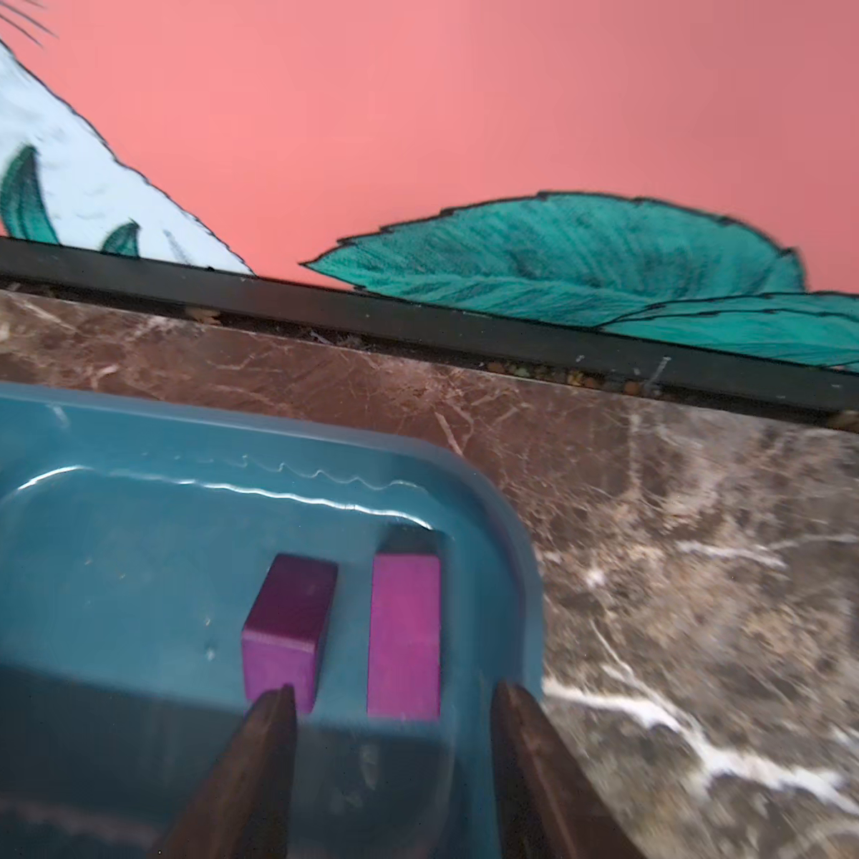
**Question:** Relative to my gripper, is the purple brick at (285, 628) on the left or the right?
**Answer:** left

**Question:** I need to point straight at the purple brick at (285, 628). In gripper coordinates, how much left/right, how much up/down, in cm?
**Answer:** left 4.0 cm and down 5.4 cm

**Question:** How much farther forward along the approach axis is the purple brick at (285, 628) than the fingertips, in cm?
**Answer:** approximately 7.2 cm

